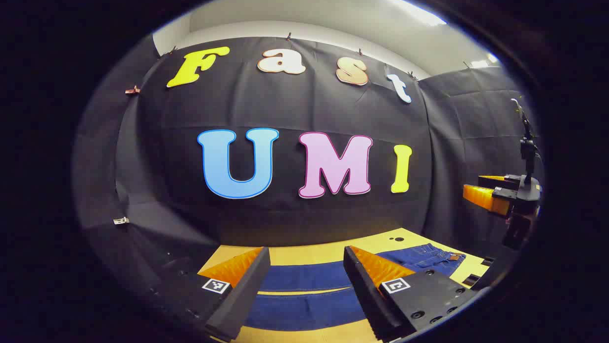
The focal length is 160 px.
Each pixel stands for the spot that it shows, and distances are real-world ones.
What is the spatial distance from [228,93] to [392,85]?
35.12 inches

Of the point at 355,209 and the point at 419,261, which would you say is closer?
the point at 419,261

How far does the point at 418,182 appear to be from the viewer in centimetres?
77.3

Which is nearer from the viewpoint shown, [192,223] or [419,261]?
[419,261]

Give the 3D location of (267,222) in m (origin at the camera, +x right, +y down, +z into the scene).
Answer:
(-0.165, 0.256, 0.651)

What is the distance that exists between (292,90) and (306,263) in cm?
84.9

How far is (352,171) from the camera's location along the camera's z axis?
2.171 feet

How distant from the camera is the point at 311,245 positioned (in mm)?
734

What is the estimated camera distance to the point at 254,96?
574 millimetres

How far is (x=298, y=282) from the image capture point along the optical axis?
1.400 feet

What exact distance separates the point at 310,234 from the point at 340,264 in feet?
0.721

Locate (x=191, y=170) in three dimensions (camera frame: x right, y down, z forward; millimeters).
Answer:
(-477, -12, 543)

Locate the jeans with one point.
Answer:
(436, 257)

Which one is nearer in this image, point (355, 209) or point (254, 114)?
point (254, 114)

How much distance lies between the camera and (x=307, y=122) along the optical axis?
2.053 ft

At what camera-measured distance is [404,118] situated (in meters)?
0.723

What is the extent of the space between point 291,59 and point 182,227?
1079 mm

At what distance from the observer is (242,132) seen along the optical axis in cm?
57.5
